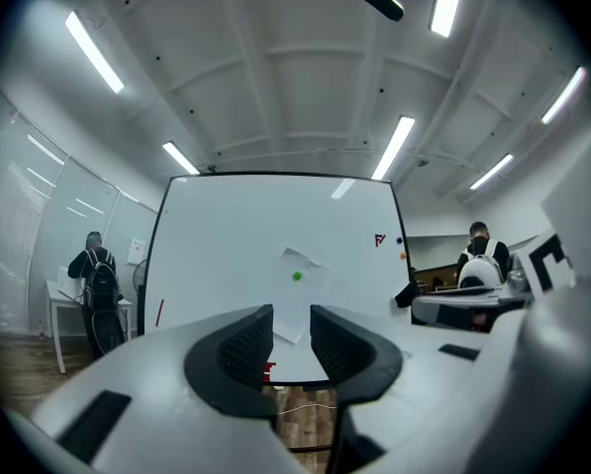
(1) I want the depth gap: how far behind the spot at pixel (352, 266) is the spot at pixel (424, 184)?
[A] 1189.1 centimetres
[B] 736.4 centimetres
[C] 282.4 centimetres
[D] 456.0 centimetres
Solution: [C] 282.4 centimetres
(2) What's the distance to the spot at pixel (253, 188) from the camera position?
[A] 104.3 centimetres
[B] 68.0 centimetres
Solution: [B] 68.0 centimetres
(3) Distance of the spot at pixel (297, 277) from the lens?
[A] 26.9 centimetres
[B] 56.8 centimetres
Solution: [B] 56.8 centimetres
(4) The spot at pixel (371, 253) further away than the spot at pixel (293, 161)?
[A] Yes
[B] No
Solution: [B] No
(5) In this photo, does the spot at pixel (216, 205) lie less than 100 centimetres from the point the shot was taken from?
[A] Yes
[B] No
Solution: [A] Yes
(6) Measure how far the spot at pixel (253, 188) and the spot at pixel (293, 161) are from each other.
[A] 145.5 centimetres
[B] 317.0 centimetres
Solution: [B] 317.0 centimetres
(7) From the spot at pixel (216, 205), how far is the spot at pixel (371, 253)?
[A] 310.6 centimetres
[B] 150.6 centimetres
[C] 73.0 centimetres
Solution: [C] 73.0 centimetres
